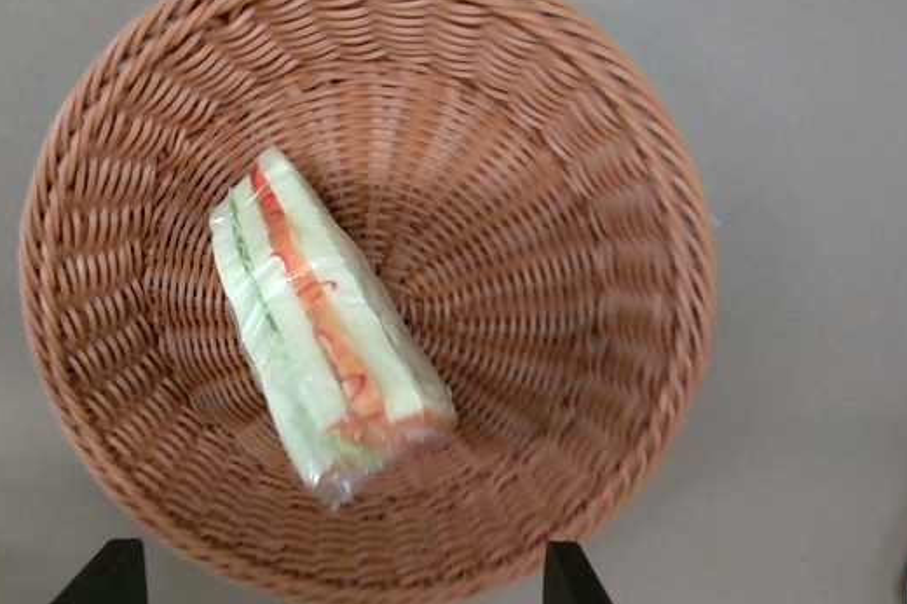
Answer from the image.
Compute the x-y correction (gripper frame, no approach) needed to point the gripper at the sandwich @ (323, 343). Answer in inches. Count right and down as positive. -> -0.6, -1.4
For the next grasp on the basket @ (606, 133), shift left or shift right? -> right
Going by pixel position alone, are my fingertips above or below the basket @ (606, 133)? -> below
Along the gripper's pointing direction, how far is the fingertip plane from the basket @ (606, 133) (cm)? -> 13.0
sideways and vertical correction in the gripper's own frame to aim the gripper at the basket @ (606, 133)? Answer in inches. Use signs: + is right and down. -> 3.8, -4.5
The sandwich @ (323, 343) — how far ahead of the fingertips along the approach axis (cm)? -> 7.9
